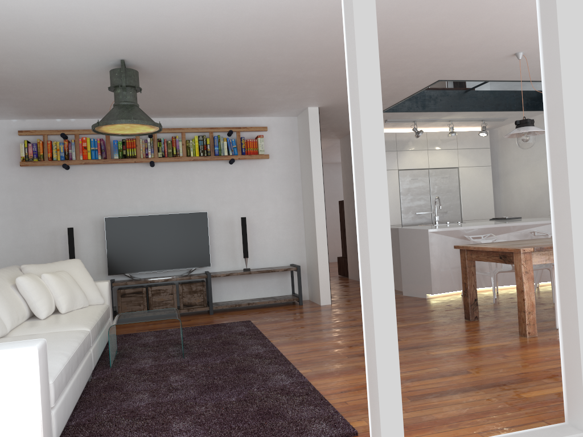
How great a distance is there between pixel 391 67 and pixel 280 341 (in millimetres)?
2819

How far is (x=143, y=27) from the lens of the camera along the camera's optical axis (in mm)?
3555

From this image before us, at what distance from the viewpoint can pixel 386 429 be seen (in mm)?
1772

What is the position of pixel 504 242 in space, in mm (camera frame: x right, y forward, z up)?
(2091, 4950, -237)

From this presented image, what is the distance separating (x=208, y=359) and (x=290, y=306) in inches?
97.3

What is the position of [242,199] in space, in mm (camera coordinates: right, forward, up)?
(-645, 6691, 253)

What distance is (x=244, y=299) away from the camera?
6.66 m

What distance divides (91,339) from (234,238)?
122 inches

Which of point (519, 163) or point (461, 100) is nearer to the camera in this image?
point (461, 100)

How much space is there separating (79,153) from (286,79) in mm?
2762

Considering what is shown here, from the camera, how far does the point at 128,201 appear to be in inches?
249

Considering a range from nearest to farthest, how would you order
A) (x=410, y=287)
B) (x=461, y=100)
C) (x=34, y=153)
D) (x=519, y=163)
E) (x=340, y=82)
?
(x=340, y=82)
(x=34, y=153)
(x=410, y=287)
(x=461, y=100)
(x=519, y=163)

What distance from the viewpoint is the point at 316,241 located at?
6.38 meters

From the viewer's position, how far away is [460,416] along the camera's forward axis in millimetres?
2628

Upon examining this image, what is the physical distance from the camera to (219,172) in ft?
21.7

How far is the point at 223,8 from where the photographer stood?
3.34 metres

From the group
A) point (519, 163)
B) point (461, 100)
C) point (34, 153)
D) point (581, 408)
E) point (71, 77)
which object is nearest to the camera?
point (581, 408)

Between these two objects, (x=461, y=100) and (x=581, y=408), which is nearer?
(x=581, y=408)

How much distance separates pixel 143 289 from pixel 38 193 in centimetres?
172

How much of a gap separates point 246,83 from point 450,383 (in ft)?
11.3

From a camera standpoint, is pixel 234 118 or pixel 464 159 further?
pixel 464 159

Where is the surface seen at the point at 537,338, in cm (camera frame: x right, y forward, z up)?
(198, 407, -97)

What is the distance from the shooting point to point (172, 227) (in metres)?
6.27
